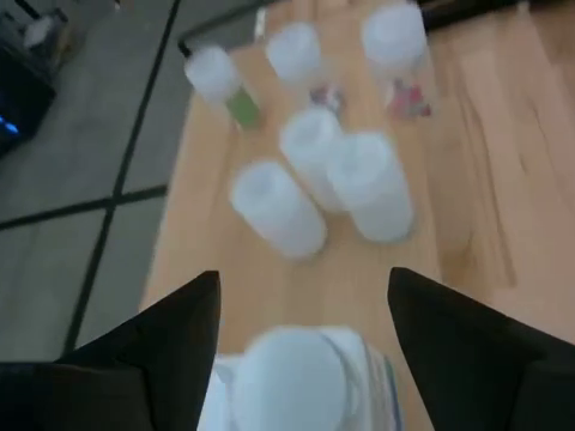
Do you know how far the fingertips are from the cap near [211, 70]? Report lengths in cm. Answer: 20.7 centimetres
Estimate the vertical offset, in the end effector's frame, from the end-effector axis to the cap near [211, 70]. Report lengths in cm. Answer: up: 6.2 centimetres
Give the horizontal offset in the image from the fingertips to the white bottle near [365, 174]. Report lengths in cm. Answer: right: 3.4 centimetres
